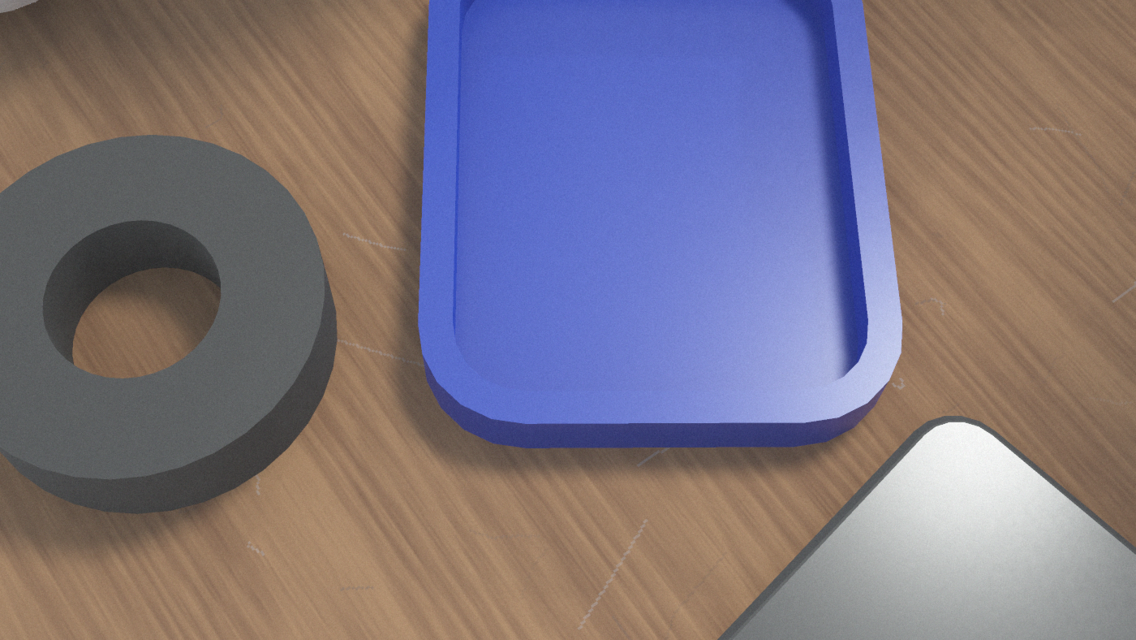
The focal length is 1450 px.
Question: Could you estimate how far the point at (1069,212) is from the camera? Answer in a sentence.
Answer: The point at (1069,212) appears at a camera distance of 11.7 inches.

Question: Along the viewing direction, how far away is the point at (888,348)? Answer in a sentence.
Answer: The point at (888,348) lies at roughly 10.6 inches from the camera.

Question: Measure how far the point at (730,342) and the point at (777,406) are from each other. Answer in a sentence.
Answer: The 3D distance between the point at (730,342) and the point at (777,406) comes to 0.8 inches.

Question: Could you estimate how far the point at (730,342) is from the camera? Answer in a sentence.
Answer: Relative to the camera, the point at (730,342) sits at a depth of 11.0 inches.

